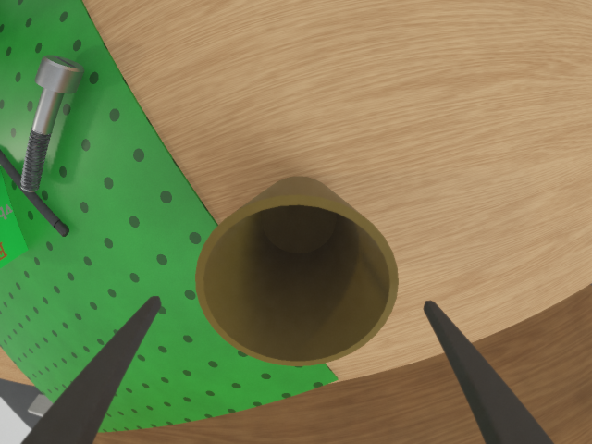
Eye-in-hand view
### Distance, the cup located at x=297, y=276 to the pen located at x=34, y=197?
About 0.199 meters apart.

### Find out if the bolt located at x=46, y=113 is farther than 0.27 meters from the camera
no

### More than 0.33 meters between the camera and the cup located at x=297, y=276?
no

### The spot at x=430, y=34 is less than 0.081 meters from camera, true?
no

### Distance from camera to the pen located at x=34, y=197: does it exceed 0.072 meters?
yes

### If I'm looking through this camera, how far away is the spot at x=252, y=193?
That's 0.164 meters.

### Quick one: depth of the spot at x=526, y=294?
Looks like 0.187 meters.

